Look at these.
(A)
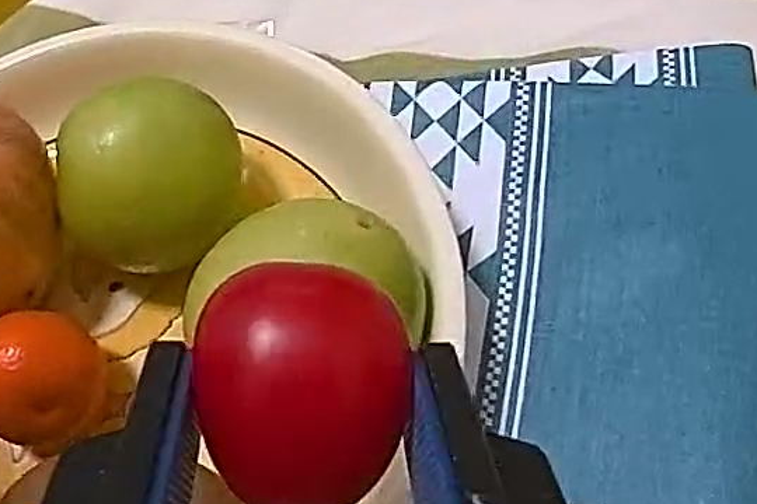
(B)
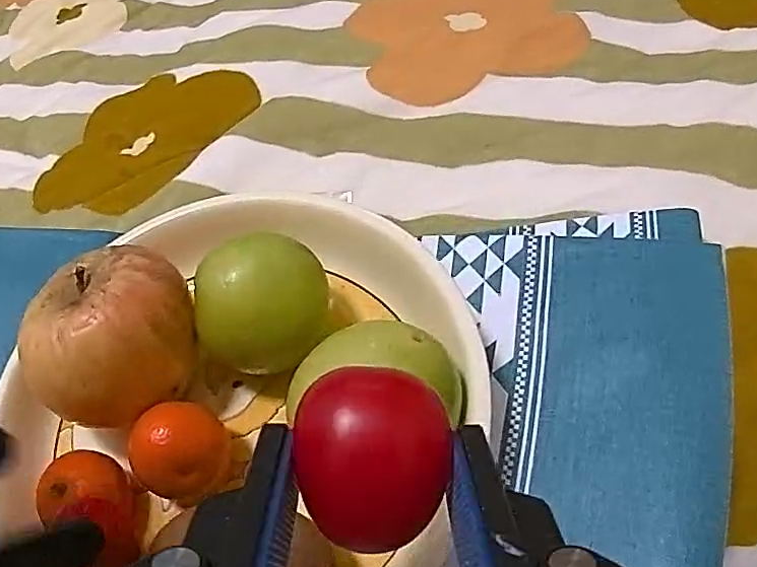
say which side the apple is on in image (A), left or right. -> Left.
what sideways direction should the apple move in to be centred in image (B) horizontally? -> Right.
